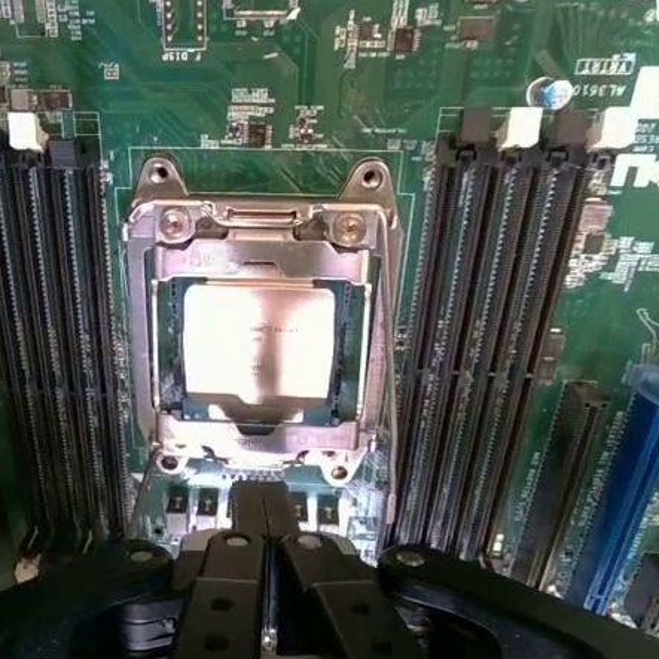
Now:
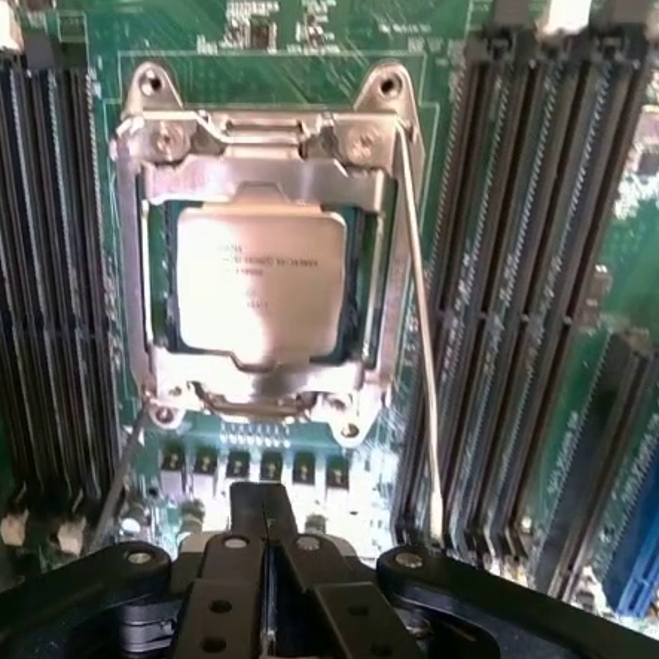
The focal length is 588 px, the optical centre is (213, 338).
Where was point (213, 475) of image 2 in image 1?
[215, 515]
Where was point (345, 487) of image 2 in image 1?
[335, 522]
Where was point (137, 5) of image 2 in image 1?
[147, 107]
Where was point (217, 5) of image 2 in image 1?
[219, 108]
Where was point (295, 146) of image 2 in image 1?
[289, 230]
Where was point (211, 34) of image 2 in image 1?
[214, 133]
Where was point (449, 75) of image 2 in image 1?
[423, 169]
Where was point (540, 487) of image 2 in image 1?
[508, 516]
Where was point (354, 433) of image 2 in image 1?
[343, 474]
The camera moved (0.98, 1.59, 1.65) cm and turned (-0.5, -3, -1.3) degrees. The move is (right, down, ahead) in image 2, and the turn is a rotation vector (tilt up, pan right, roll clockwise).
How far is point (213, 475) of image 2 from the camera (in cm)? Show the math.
Match in image 1: (215, 515)
Lens distortion: small
Without the rotation = (215, 515) rotated by (0.5, 3, 1.3) degrees = (242, 510)
Parallax in y = 510 − 475 = 35 px
Pixels from centre = 510 − 338 = 172 px
Depth = (focal length × move down − pixels from centre × move ahead) / parallax = (588 × 1.59 − 172 × 1.65) / 35 = (934.92 − 283.8) / 35 = 651.12 / 35 = 18.6 cm
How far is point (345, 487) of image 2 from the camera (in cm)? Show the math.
Match in image 1: (335, 522)
Lens distortion: small
Without the rotation = (335, 522) rotated by (0.5, 3, 1.3) degrees = (363, 522)
Parallax in y = 522 − 487 = 35 px
Pixels from centre = 522 − 338 = 184 px
Depth = (focal length × move down − pixels from centre × move ahead) / parallax = (588 × 1.59 − 184 × 1.65) / 35 = (934.92 − 303.6) / 35 = 631.32 / 35 = 18.0 cm
